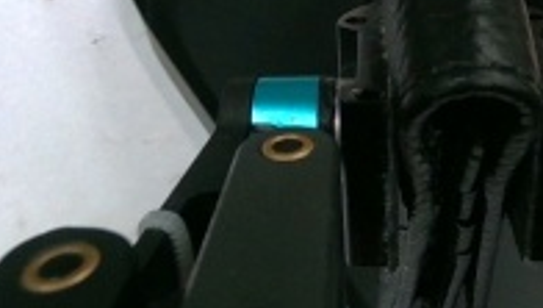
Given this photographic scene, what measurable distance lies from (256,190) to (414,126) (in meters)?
0.025

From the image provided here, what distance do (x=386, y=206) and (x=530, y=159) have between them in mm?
23

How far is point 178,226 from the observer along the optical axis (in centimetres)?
7.7

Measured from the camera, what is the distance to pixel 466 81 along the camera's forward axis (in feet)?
0.250

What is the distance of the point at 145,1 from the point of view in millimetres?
244

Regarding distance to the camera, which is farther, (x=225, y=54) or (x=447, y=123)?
(x=225, y=54)

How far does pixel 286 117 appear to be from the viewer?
0.300 feet

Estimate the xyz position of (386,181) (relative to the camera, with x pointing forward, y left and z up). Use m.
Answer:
(0.092, -0.018, -0.004)

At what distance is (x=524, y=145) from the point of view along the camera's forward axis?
8.1cm

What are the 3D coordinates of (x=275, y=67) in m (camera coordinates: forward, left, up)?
(0.233, -0.002, 0.033)

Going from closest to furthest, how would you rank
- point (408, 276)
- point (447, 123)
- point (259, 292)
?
point (259, 292) → point (447, 123) → point (408, 276)

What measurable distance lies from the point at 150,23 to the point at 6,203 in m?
0.078

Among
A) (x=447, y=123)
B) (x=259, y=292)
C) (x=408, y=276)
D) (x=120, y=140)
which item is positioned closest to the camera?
(x=259, y=292)

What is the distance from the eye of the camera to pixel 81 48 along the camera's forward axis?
0.811ft

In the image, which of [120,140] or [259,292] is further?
[120,140]

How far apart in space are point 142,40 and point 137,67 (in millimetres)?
14

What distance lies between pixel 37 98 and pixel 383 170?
0.179 meters

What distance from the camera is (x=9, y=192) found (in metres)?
0.219

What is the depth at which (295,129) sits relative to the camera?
0.274 feet

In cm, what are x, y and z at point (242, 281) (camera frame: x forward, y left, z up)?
(5.8, 0.2, -1.2)

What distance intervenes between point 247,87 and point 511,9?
42 mm

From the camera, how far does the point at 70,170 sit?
221 mm

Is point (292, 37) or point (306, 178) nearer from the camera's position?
point (306, 178)
